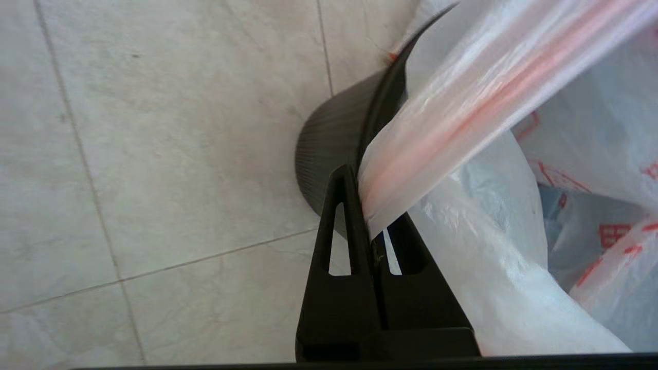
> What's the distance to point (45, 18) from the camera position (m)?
Around 0.333 meters.
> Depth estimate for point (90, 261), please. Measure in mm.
It's 377 millimeters away.
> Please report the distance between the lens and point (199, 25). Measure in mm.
That's 380 millimeters.
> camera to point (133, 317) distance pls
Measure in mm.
401 millimeters from the camera.
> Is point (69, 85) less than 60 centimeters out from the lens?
Yes.
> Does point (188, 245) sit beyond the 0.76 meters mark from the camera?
No.
